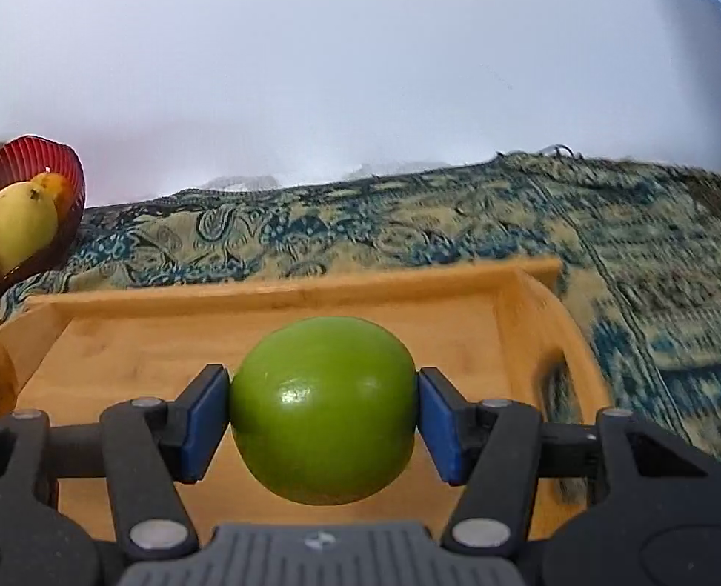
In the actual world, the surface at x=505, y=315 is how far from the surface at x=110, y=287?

312 mm

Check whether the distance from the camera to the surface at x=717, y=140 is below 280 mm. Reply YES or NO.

NO

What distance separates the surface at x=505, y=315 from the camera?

305 mm

